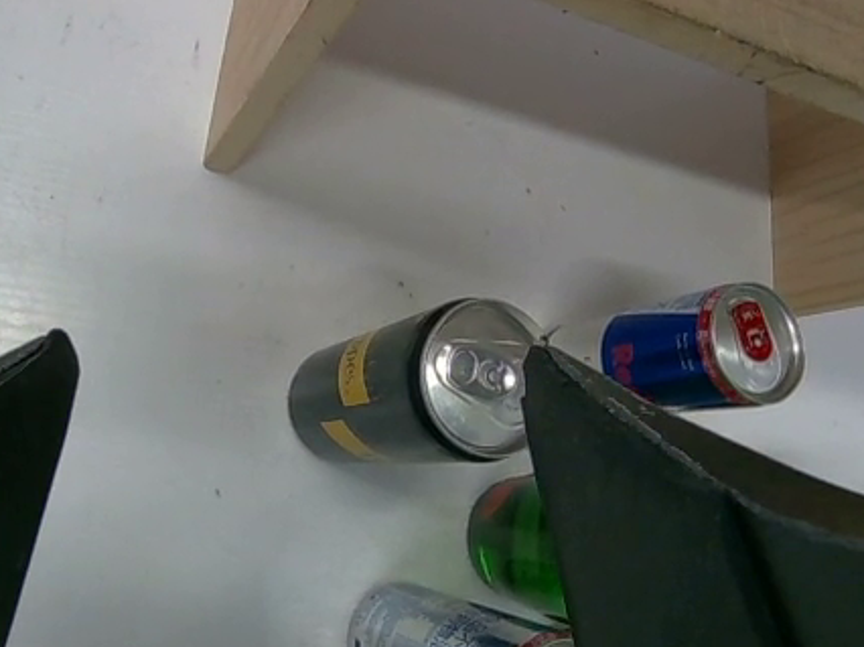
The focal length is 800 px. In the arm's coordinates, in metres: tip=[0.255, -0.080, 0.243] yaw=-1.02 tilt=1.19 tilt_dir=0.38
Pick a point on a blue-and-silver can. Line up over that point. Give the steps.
Blue-and-silver can: pixel (725, 345)
Going straight down, the gripper lands at: (122, 431)
Error right in the picture ≈ 0.222 m
Error up in the picture ≈ 0.035 m
Picture right, in the arm's axes = (cos(yaw), sin(yaw)) = (cos(-1.02), sin(-1.02)) = (0.523, -0.852)
Picture up, in the arm's axes = (-sin(yaw), cos(yaw)) = (0.852, 0.523)
Move = error right × picture right + error up × picture up = 0.222 × (0.523, -0.852) + 0.035 × (0.852, 0.523) = (0.146, -0.171) m
Target = tip + move = (0.255, -0.080) + (0.146, -0.171) = (0.401, -0.251) m
Distance to move = √(0.146² + (-0.171)²) = 0.225 m
Lined up already (within 0.02 m)? 0.225 ≥ 0.02, so no
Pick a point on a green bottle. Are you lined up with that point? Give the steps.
Green bottle: pixel (508, 538)
Going straight down, the gripper lands at: (122, 431)
Error right in the picture ≈ 0.177 m
Error up in the picture ≈ -0.045 m
Picture right, in the arm's axes = (cos(yaw), sin(yaw)) = (cos(-1.02), sin(-1.02)) = (0.523, -0.852)
Picture up, in the arm's axes = (-sin(yaw), cos(yaw)) = (0.852, 0.523)
Move = error right × picture right + error up × picture up = 0.177 × (0.523, -0.852) + (-0.045) × (0.852, 0.523) = (0.054, -0.174) m
Target = tip + move = (0.255, -0.080) + (0.054, -0.174) = (0.309, -0.254) m
Distance to move = √(0.054² + (-0.174)²) = 0.182 m
Lined up (within 0.02 m)? 0.182 ≥ 0.02, so no
